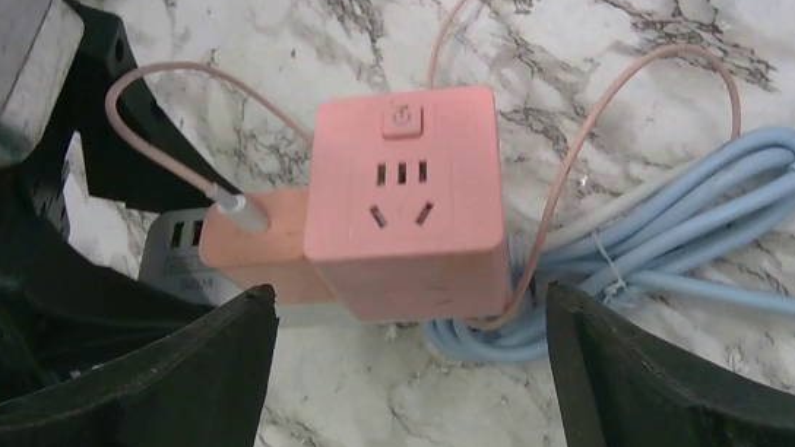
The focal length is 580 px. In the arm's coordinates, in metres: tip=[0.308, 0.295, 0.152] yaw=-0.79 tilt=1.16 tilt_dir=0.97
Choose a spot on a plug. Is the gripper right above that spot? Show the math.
Plug: at (406, 227)
Where the gripper would land: (474, 314)
Gap right in the image ≈ -0.005 m
Gap up in the image ≈ 0.022 m
Image right, in the arm's axes = (cos(yaw), sin(yaw)) = (cos(-0.79), sin(-0.79)) = (0.704, -0.710)
Image up, in the arm's axes = (-sin(yaw), cos(yaw)) = (0.710, 0.704)
Move = gap right × image right + gap up × image up = -0.005 × (0.704, -0.710) + 0.022 × (0.710, 0.704) = (0.012, 0.019) m
New position = tip + move = (0.308, 0.295) + (0.012, 0.019) = (0.320, 0.314) m
Length of the move = √(0.012² + 0.019²) = 0.022 m
Lined up (within 0.02 m)? 0.022 ≥ 0.02, so no
